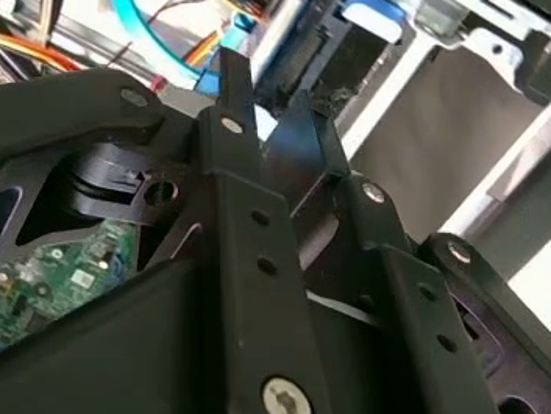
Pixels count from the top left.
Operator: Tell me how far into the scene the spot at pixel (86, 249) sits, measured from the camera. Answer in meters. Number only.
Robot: 0.392
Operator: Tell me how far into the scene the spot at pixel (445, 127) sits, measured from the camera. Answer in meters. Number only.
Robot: 0.283
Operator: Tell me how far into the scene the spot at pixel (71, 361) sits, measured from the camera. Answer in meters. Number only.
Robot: 0.065
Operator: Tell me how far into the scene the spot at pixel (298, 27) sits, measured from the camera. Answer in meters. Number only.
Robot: 0.187
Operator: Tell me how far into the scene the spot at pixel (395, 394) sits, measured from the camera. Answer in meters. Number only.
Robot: 0.084
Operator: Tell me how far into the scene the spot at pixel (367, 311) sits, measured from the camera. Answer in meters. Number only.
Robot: 0.099
